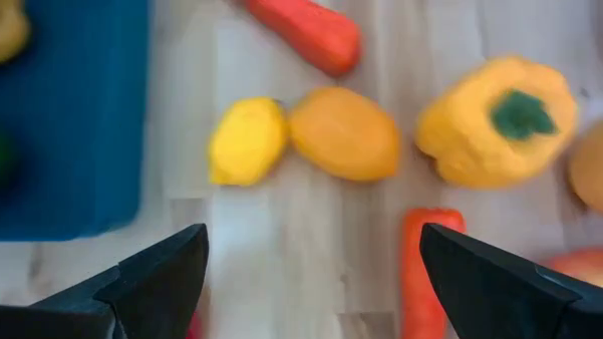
Query: Which side of centre, left or right, is the only one the yellow pepper at (x=495, y=130) is present in?
Result: Right.
Query: Does the carrot at (x=423, y=312) come after or before the image centre in a right-to-left scan?
Result: Before.
